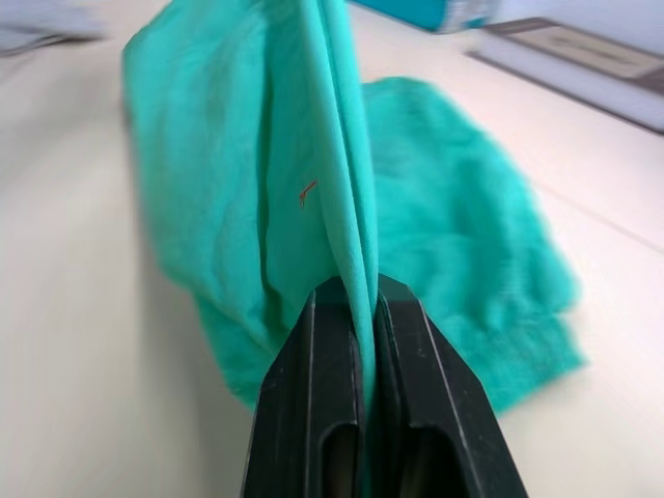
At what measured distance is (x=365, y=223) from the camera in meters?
0.074

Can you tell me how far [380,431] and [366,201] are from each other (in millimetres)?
39

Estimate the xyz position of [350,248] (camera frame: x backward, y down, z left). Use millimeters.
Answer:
(-73, 0, -3)

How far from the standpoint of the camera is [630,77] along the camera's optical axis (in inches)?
18.02

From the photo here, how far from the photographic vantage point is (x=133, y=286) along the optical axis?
19.6cm

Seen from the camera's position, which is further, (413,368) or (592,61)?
(592,61)

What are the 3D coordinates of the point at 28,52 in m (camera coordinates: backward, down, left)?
(-0.382, -0.185, 0.290)

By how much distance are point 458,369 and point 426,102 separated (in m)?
0.280

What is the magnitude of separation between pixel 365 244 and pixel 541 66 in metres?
0.543

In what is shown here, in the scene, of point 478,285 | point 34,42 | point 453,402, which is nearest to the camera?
point 453,402

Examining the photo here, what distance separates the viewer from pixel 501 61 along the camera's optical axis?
519mm

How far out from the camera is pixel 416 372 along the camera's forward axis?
0.061 metres

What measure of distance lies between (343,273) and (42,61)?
1.444ft

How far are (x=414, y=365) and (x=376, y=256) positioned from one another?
21mm

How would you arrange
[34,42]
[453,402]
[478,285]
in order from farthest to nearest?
[34,42] → [478,285] → [453,402]

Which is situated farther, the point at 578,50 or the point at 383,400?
the point at 578,50

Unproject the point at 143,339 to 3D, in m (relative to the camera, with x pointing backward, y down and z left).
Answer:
(-0.176, 0.040, 0.082)

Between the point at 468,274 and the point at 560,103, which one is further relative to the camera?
the point at 560,103

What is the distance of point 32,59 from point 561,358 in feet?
1.574

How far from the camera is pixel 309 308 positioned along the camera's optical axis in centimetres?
7.0

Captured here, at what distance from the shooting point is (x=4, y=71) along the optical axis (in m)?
0.351

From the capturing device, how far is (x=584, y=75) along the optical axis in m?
0.466

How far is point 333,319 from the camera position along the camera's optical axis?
6.8cm
